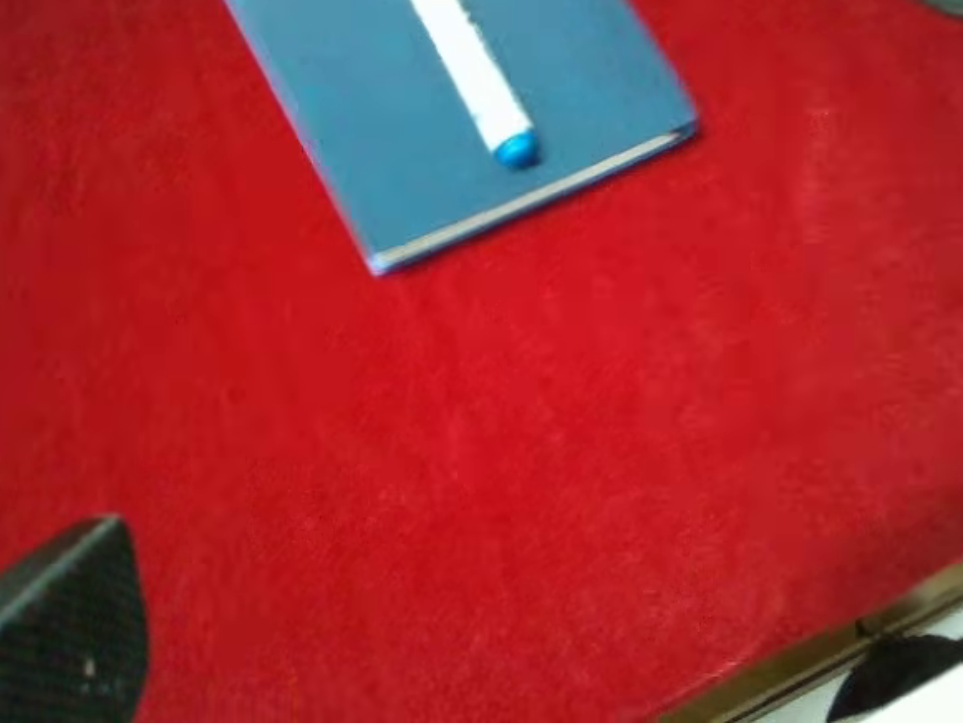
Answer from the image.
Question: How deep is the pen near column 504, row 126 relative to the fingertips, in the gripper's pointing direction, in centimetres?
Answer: approximately 29.5 centimetres

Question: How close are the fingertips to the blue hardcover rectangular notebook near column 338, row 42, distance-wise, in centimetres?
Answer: approximately 33.8 centimetres

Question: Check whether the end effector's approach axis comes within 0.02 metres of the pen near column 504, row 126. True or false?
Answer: true

